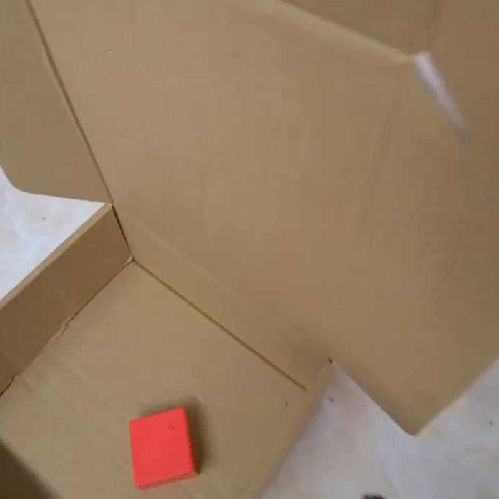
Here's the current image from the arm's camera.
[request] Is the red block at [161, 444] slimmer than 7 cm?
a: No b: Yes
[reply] b
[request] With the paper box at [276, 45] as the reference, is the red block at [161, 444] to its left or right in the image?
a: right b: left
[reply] b
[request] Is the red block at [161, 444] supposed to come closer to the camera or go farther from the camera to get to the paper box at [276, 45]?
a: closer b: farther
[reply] a
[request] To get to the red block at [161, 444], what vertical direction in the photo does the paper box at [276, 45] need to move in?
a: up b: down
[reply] b
